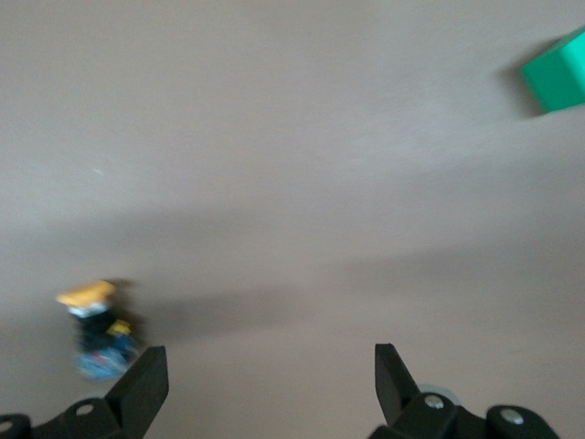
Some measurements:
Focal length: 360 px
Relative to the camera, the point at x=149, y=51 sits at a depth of 11.4 in.
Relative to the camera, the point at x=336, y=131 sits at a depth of 12.0 in.
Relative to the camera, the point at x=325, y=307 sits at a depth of 12.7 in.
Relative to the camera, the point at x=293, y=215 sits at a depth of 12.3 in.
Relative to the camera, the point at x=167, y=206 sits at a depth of 12.1 in.
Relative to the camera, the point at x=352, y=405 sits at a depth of 13.3 in.
